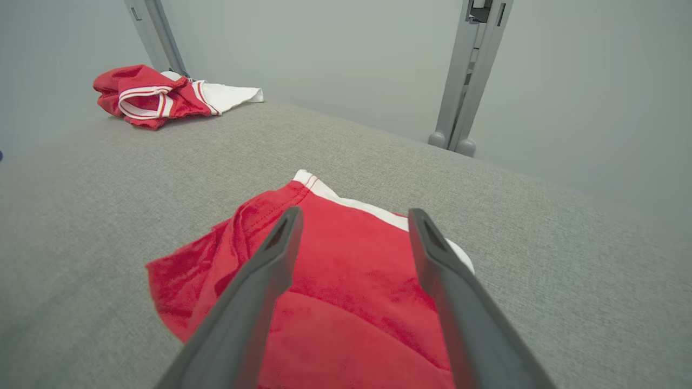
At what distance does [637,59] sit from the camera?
0.385 m

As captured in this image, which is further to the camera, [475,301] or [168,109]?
[168,109]

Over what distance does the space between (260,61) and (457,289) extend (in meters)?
0.882

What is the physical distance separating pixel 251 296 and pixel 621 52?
611mm

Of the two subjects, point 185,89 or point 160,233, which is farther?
point 185,89

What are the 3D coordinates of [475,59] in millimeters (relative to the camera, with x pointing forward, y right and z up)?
(516, 254, 263)

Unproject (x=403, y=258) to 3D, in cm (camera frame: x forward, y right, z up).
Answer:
(16.2, 3.5, -3.9)

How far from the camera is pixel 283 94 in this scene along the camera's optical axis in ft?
2.692

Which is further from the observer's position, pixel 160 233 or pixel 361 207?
pixel 160 233

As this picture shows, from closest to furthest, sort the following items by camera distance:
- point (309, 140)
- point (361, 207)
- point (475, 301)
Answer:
point (475, 301)
point (361, 207)
point (309, 140)

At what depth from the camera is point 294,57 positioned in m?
0.718

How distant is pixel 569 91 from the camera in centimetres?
45.8

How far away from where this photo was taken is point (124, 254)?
0.751 feet

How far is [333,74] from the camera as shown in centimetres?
68.9

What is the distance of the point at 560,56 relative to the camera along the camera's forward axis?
0.437 metres

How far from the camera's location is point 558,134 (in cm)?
50.7

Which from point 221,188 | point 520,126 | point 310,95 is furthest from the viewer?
point 310,95

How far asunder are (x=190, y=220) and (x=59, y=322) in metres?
0.119

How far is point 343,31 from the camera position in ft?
1.993

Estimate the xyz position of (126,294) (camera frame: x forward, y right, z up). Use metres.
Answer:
(0.203, -0.173, -0.079)

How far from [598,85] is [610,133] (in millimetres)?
93

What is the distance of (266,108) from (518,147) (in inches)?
20.31

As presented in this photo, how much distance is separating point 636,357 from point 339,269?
20.3 cm
